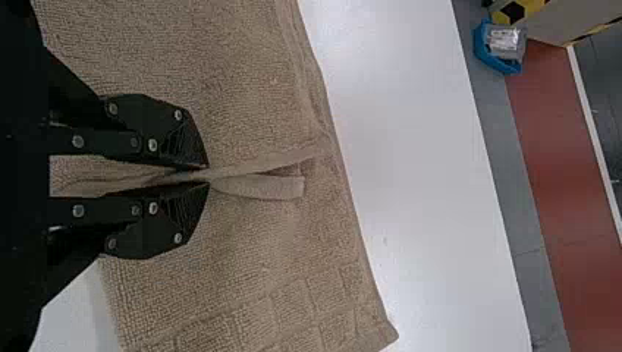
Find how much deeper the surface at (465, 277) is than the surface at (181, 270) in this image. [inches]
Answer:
4.3 inches
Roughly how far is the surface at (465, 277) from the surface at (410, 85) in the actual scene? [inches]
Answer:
7.7 inches
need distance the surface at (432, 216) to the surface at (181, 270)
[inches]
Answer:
8.6 inches
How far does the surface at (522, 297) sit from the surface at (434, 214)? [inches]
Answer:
63.8 inches
